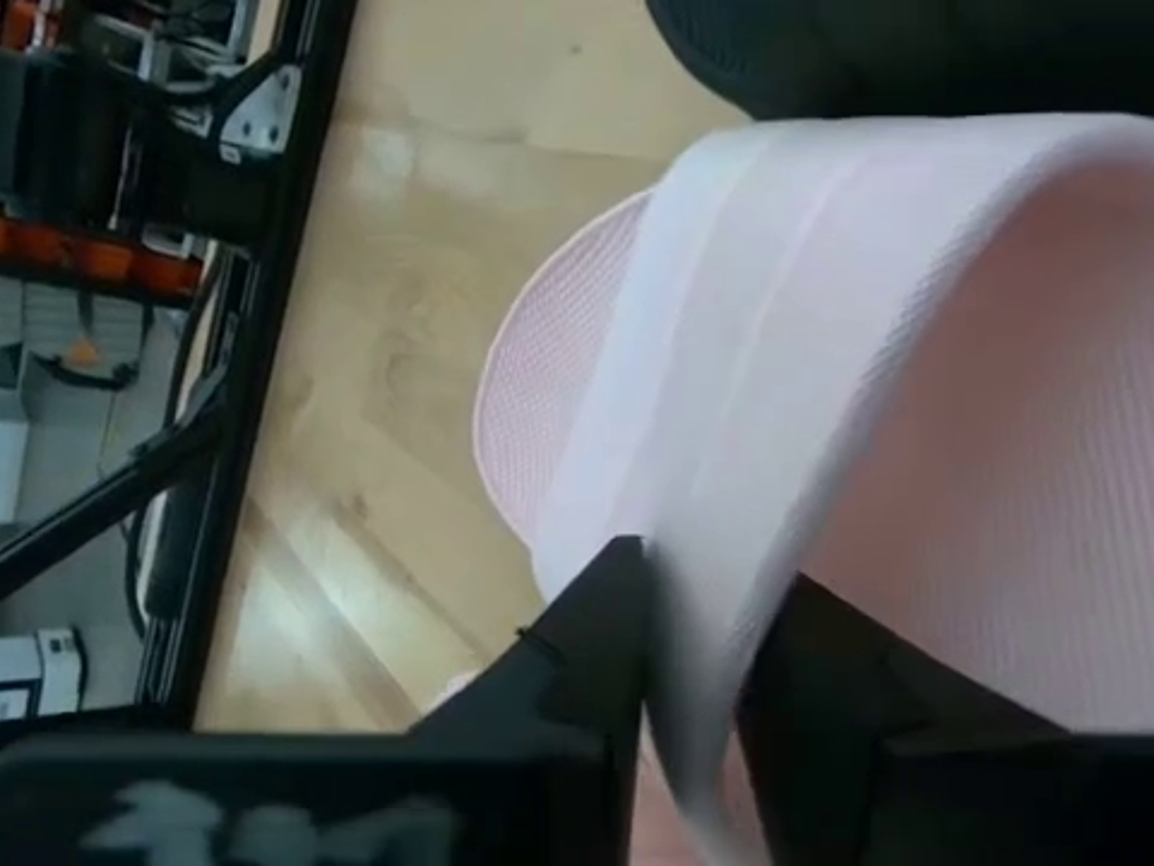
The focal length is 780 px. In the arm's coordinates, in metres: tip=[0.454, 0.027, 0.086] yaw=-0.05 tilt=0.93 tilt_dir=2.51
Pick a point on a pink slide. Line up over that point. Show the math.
Pink slide: at (1099, 494)
Where the gripper would land: (965, 551)
Gap right in the image ≈ 0.040 m
Gap up in the image ≈ 0.011 m
Image right, in the arm's axes = (cos(yaw), sin(yaw)) = (cos(-0.05), sin(-0.05)) = (0.999, -0.050)
Image up, in the arm's axes = (-sin(yaw), cos(yaw)) = (0.050, 0.999)
Move = gap right × image right + gap up × image up = 0.040 × (0.999, -0.050) + 0.011 × (0.050, 0.999) = (0.041, 0.009) m
Goal = tip + move = (0.454, 0.027) + (0.041, 0.009) = (0.495, 0.036) m
Length of the move = √(0.041² + 0.009²) = 0.042 m
Lined up to begin with (within 0.02 m)? 0.042 ≥ 0.02, so no
